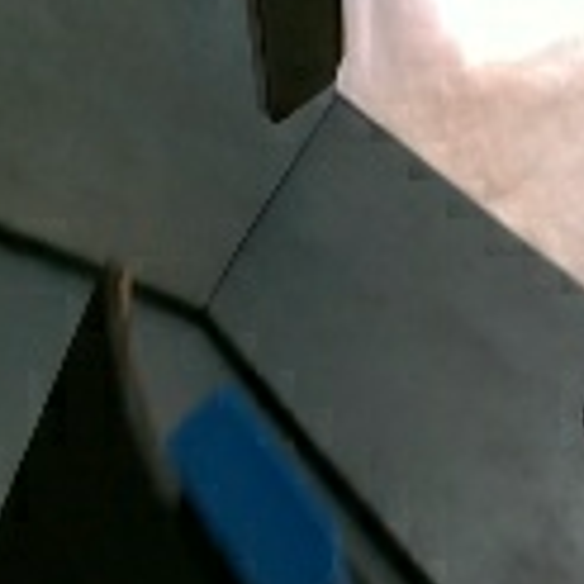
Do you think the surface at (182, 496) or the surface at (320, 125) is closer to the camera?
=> The surface at (182, 496)
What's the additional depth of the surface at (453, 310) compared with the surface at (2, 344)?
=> 154 mm
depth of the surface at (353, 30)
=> 743 mm
